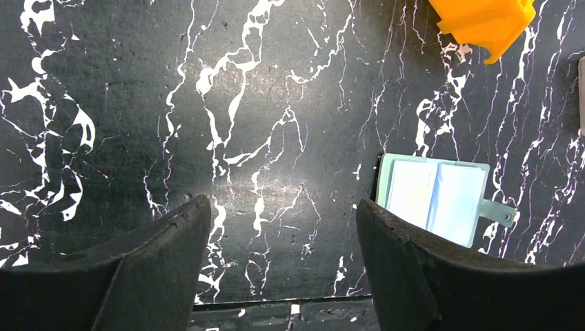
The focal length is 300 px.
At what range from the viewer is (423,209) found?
0.32m

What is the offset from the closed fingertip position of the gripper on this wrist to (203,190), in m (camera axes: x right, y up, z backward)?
(-0.064, 0.000, -0.089)

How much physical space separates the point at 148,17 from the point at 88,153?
0.10 meters

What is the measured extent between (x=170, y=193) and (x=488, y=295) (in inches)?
8.58

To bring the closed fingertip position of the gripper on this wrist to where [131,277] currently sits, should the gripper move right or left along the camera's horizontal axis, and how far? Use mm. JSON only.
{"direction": "left", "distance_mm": 37}

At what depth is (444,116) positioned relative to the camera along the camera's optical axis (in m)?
0.32

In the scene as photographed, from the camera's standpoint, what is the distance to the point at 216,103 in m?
0.23

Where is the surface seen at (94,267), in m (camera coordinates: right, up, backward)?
(-0.042, -0.022, -0.064)

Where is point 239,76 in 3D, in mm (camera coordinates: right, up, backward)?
(-38, 72, -233)

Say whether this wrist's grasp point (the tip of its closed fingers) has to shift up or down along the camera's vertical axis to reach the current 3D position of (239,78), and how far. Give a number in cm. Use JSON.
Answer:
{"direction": "up", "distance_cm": 8.8}

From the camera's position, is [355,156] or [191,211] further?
[355,156]

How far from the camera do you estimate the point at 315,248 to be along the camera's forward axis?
11.29 inches

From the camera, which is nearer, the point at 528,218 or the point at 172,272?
the point at 172,272

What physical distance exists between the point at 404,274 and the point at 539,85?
0.41 m

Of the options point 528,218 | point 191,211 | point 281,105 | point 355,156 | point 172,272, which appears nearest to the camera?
point 172,272

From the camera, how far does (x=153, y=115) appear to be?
0.710 feet

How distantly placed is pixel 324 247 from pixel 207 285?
0.11 metres

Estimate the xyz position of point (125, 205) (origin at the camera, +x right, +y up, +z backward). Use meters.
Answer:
(-0.120, -0.028, -0.220)

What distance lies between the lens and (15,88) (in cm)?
18.5

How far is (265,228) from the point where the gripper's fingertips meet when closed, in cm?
12.1

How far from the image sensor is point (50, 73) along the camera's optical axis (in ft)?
0.62

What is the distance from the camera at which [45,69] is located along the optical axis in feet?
0.62

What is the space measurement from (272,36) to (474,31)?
187 mm

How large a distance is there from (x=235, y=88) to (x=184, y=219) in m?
0.14

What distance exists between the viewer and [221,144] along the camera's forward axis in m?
0.24

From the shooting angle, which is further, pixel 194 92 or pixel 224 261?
pixel 224 261

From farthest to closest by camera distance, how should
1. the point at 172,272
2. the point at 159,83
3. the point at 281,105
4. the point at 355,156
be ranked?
the point at 355,156
the point at 281,105
the point at 159,83
the point at 172,272
